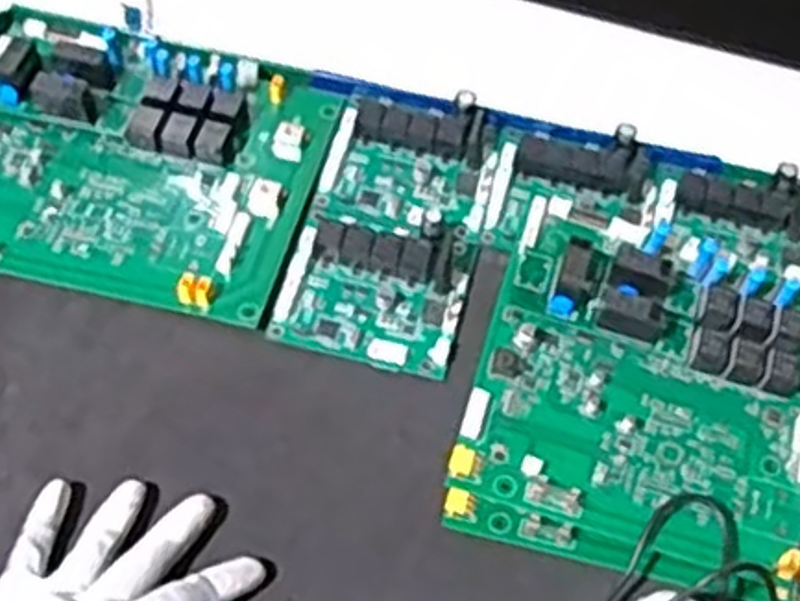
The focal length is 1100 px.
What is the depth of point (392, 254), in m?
0.594
